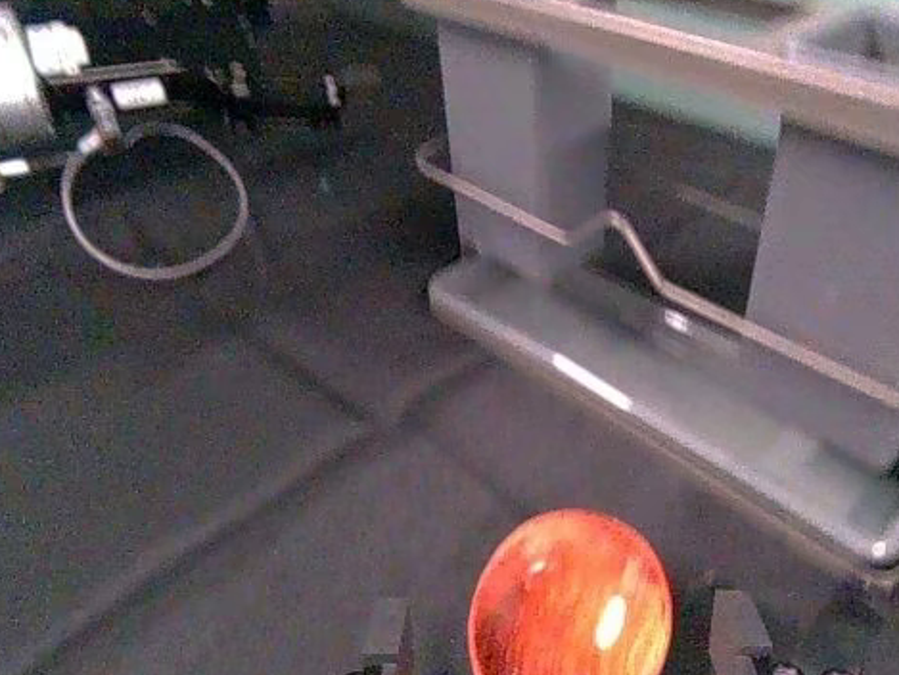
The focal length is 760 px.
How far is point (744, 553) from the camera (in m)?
0.269
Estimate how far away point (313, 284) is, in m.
0.408
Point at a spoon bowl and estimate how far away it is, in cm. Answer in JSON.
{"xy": [568, 618], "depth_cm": 23.1}
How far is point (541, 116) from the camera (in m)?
0.277
